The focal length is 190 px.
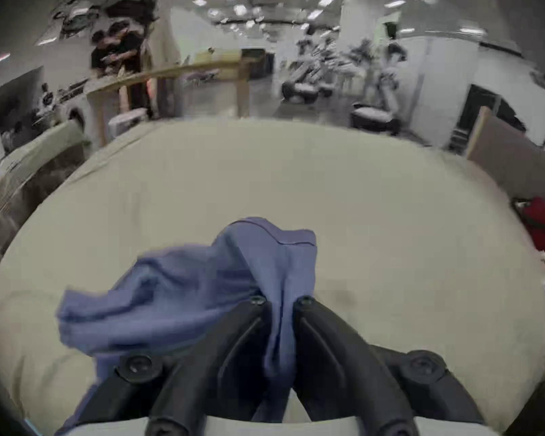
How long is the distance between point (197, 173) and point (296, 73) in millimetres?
3440

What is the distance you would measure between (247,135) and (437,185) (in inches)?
26.64

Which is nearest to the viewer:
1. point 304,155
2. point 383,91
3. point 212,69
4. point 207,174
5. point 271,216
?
point 271,216

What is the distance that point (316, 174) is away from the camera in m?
0.463

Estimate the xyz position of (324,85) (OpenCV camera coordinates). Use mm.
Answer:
(1164, -3024, 3601)

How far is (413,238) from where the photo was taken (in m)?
0.317

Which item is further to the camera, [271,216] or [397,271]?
[271,216]

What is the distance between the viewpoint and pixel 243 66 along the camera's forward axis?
119.0 centimetres

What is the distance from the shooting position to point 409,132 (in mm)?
2489

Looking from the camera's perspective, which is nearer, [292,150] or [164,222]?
[164,222]

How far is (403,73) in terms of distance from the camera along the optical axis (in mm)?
2250

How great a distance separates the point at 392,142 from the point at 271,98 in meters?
3.514

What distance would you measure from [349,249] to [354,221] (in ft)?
0.235

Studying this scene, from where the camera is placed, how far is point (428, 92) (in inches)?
72.33

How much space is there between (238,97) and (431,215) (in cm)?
155.7

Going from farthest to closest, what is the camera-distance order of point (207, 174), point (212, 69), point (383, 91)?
1. point (383, 91)
2. point (212, 69)
3. point (207, 174)

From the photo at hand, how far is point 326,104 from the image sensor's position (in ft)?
10.814

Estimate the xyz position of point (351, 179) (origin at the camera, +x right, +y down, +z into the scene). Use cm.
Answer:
(20.2, -9.8, 45.8)

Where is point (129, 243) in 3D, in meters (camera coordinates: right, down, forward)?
(-0.248, 0.049, 0.277)

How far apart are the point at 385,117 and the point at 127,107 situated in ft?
10.829

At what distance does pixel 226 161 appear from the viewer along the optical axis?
49.3cm

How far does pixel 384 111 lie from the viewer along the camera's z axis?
1.875 meters
